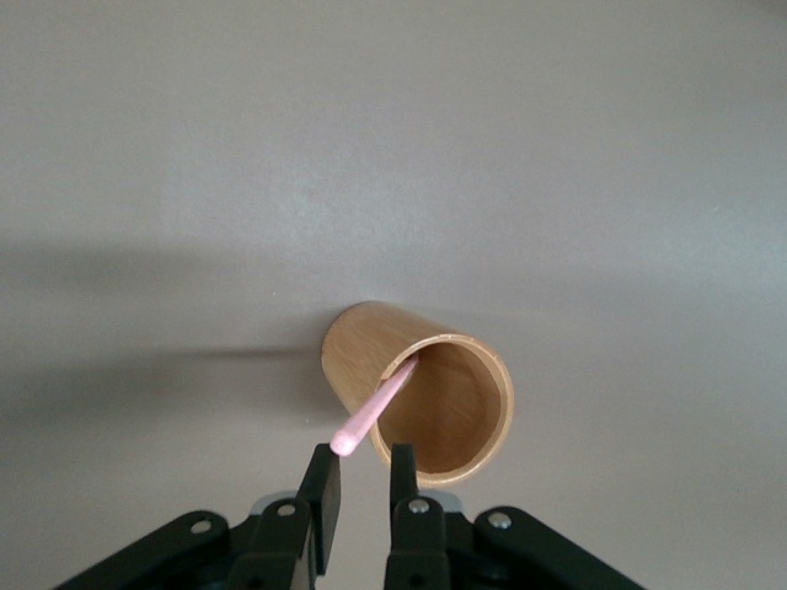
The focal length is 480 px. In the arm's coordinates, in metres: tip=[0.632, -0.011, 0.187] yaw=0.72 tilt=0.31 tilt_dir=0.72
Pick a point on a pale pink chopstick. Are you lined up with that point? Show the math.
Pale pink chopstick: at (348, 436)
Spot straight below the gripper: (300, 353)
Error right in the image ≈ -0.007 m (measured in the arm's xy plane; from this camera angle, the point appears right of the landing spot)
Error up in the image ≈ 0.015 m (measured in the arm's xy plane; from this camera angle, the point appears below the landing spot)
Image right, in the arm's axes = (cos(yaw), sin(yaw)) = (cos(0.72), sin(0.72)) = (0.752, 0.659)
Image up, in the arm's axes = (-sin(yaw), cos(yaw)) = (-0.659, 0.752)
Move = error right × image right + error up × image up = -0.007 × (0.752, 0.659) + 0.015 × (-0.659, 0.752) = (-0.015, 0.007) m
New position = tip + move = (0.632, -0.011) + (-0.015, 0.007) = (0.617, -0.004) m
Distance to move = √((-0.015)² + 0.007²) = 0.017 m
Lined up (within 0.02 m)? 0.017 < 0.02, so yes
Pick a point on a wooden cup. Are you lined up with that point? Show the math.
Wooden cup: at (451, 411)
Spot straight below the gripper: (300, 353)
Error right in the image ≈ 0.081 m
Error up in the image ≈ -0.024 m
Image right, in the arm's axes = (cos(yaw), sin(yaw)) = (cos(0.72), sin(0.72)) = (0.752, 0.659)
Image up, in the arm's axes = (-sin(yaw), cos(yaw)) = (-0.659, 0.752)
Move = error right × image right + error up × image up = 0.081 × (0.752, 0.659) + (-0.024) × (-0.659, 0.752) = (0.077, 0.035) m
New position = tip + move = (0.632, -0.011) + (0.077, 0.035) = (0.709, 0.024) m
Distance to move = √(0.077² + 0.035²) = 0.085 m
Lined up (within 0.02 m)? 0.085 ≥ 0.02, so no
